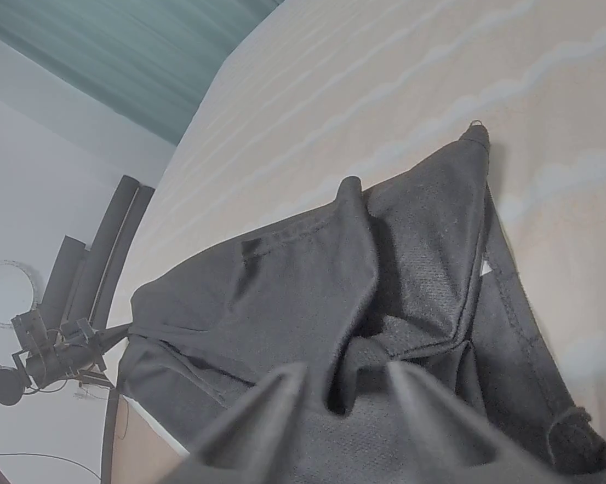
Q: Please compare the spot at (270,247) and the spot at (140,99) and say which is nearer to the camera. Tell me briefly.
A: The spot at (270,247), it seems.
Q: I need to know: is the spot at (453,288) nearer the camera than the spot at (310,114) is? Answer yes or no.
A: yes
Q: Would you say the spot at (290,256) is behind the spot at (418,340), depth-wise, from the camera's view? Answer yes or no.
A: yes
